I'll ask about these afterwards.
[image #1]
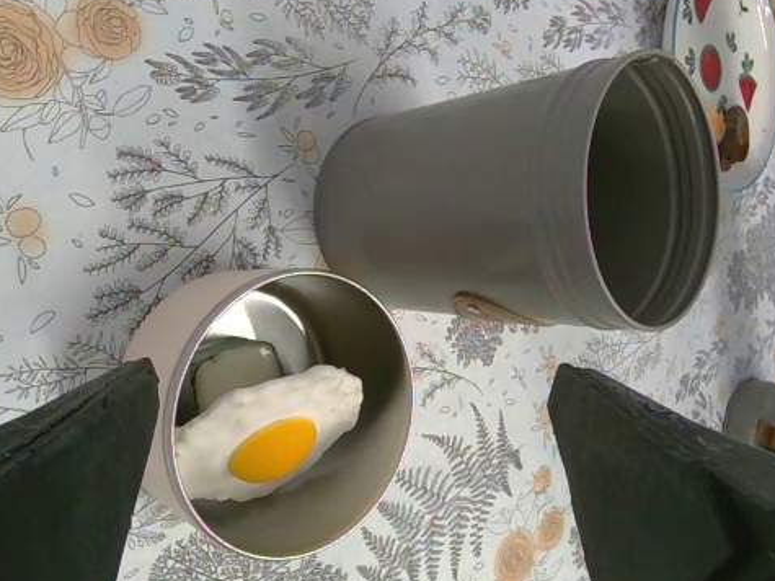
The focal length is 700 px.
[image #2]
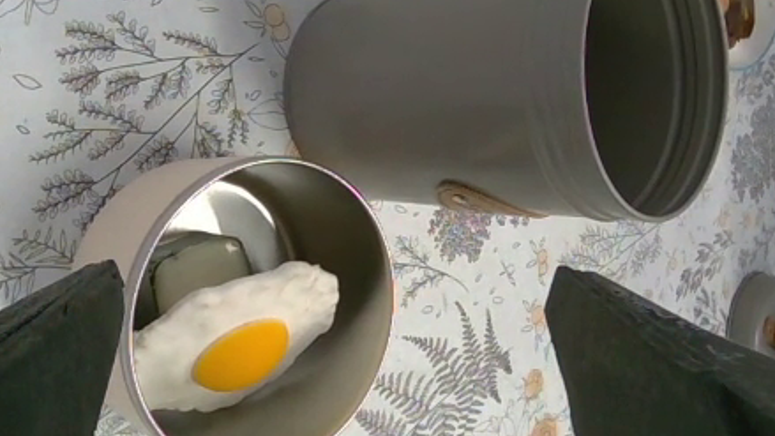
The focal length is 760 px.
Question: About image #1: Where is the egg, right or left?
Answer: Left.

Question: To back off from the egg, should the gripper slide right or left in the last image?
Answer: Right.

